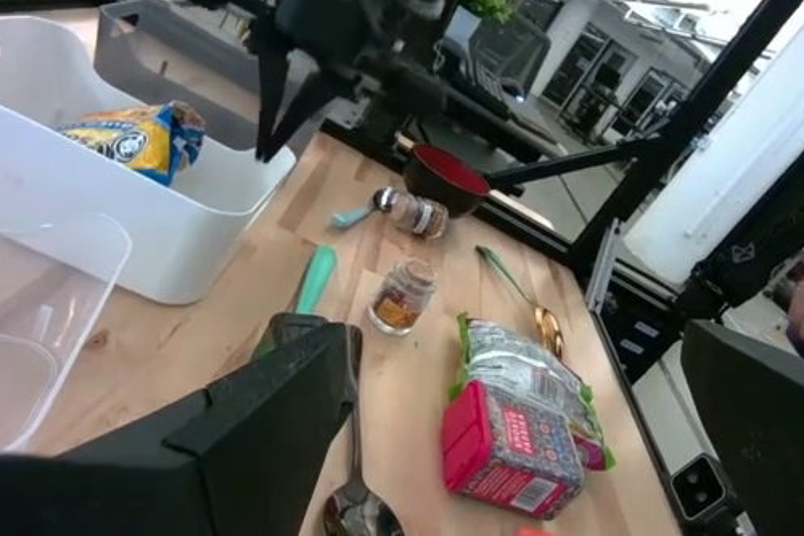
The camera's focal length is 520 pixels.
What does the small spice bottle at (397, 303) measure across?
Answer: The small spice bottle at (397, 303) measures 3.8 centimetres across.
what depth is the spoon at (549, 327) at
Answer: As far as I can tell, the spoon at (549, 327) is 57.7 centimetres from the camera.
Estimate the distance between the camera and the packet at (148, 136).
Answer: Measured from the camera, the packet at (148, 136) is 34.4 centimetres away.
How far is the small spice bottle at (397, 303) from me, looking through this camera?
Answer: The small spice bottle at (397, 303) sits 42.2 centimetres from the camera.
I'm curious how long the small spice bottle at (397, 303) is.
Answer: From one end to the other, the small spice bottle at (397, 303) is roughly 6.7 centimetres.
